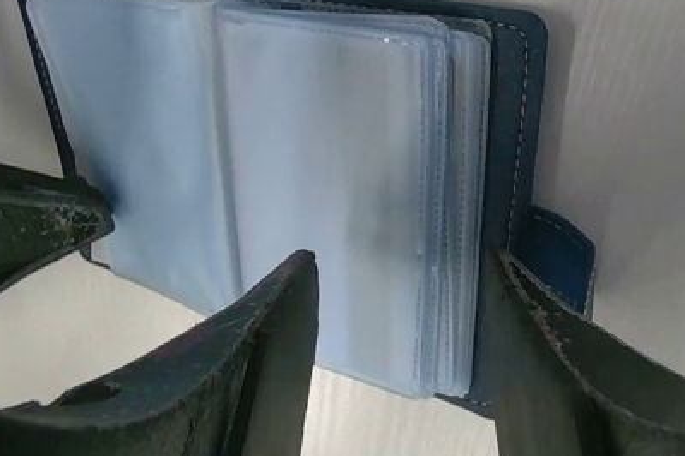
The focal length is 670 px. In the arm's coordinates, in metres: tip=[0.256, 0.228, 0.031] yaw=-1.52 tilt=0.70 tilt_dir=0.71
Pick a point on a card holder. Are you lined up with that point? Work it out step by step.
Card holder: pixel (476, 33)
Going straight down, the gripper lands at: (415, 250)
Offset right in the image ≈ 0.014 m
Offset up in the image ≈ 0.050 m
Image right, in the arm's axes = (cos(yaw), sin(yaw)) = (cos(-1.52), sin(-1.52)) = (0.051, -0.999)
Image up, in the arm's axes = (-sin(yaw), cos(yaw)) = (0.999, 0.051)
Move = offset right × image right + offset up × image up = 0.014 × (0.051, -0.999) + 0.050 × (0.999, 0.051) = (0.051, -0.011) m
Goal = tip + move = (0.256, 0.228) + (0.051, -0.011) = (0.307, 0.217) m
Distance to move = √(0.051² + (-0.011)²) = 0.052 m
Lined up (within 0.02 m)? 0.052 ≥ 0.02, so no
